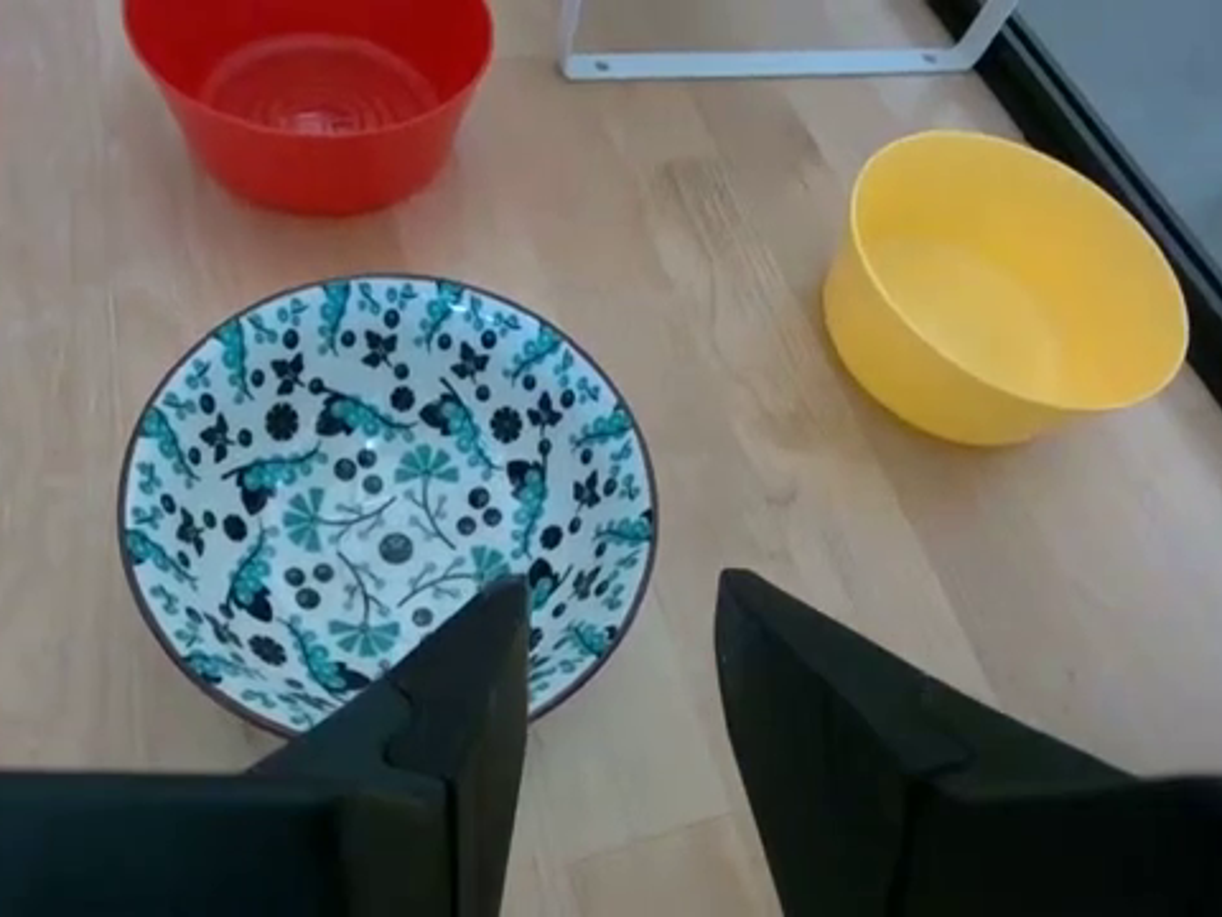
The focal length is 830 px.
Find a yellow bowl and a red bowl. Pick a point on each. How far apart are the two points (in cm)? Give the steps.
Yellow bowl: pixel (1004, 284), depth ≈ 32.3 cm
Red bowl: pixel (309, 90), depth ≈ 31.8 cm
Gap in the image plane ≈ 28.2 cm
Depth gap = 32.3 − 31.8 = 0.5 cm
Straight-line distance = √(gap in the image plane² + depth gap²) = √(28.2² + 0.5²) = 28.2 cm
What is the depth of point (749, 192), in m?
0.334
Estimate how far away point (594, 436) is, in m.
0.212
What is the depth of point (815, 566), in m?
0.258
